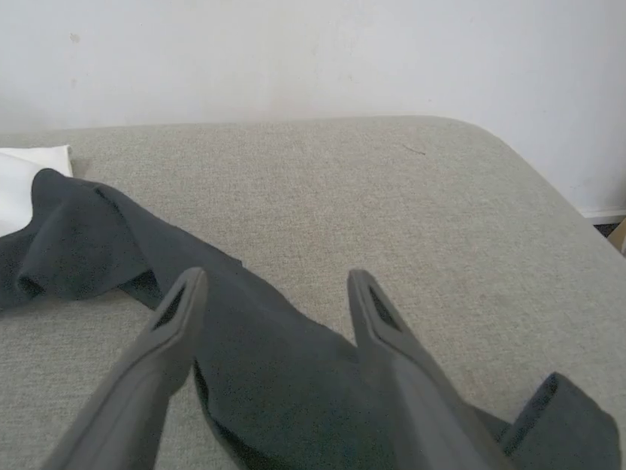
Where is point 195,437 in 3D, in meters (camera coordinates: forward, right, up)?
(0.143, -0.047, -0.081)

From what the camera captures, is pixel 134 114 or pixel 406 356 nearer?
pixel 406 356

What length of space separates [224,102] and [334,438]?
16.32 inches

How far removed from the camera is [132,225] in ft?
0.58

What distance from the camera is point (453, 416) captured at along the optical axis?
6.6 cm

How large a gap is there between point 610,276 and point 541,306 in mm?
73

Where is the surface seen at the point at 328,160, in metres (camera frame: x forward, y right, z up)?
(0.309, 0.011, 0.061)

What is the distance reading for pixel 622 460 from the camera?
16.7 centimetres

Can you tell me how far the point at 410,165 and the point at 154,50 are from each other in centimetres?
31.2

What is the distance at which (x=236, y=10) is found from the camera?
38.9cm

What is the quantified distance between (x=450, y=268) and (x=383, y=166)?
0.11 metres

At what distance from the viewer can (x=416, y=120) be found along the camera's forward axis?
39.8cm

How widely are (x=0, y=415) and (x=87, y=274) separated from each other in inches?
2.63

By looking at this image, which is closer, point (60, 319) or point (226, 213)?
point (60, 319)

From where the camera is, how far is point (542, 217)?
11.46 inches

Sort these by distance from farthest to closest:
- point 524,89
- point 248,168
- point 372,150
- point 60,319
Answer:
1. point 524,89
2. point 372,150
3. point 248,168
4. point 60,319

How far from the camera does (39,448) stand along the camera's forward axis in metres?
0.13

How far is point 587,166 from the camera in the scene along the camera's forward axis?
64.7 centimetres

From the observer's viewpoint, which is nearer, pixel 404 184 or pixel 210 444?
pixel 210 444

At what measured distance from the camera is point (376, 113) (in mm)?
515

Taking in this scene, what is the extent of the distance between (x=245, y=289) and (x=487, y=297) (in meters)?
0.14

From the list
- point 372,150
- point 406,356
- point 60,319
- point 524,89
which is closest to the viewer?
point 406,356

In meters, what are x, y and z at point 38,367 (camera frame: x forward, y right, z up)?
(0.152, -0.122, -0.059)
